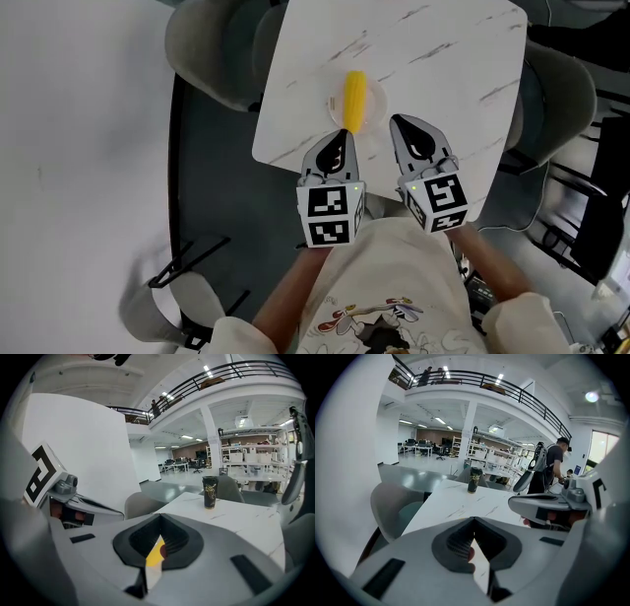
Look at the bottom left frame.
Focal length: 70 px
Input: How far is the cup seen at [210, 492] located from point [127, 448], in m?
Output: 1.247 metres.
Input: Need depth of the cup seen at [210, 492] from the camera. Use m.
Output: 0.348 metres.
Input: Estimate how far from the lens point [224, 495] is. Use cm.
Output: 61.5 centimetres.
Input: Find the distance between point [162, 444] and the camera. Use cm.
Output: 533.8 centimetres.
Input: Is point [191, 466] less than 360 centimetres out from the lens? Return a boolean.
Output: False
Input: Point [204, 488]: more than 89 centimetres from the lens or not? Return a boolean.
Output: False
